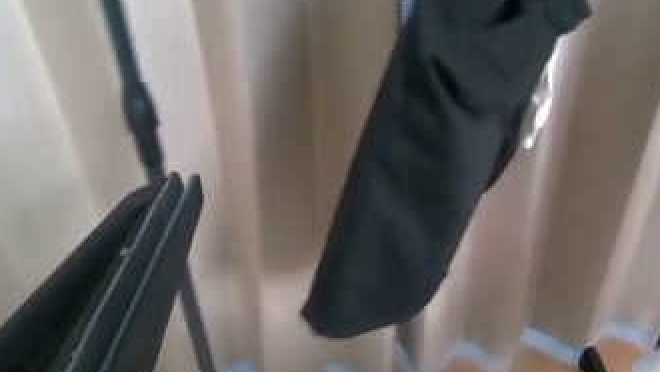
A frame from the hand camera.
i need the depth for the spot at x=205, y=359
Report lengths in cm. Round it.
97

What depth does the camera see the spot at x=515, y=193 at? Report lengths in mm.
1088

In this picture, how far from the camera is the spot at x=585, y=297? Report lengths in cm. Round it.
130

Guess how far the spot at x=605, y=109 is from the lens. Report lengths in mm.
1035

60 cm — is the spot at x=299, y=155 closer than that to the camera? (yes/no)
No

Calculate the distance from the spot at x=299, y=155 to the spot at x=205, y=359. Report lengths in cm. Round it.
34

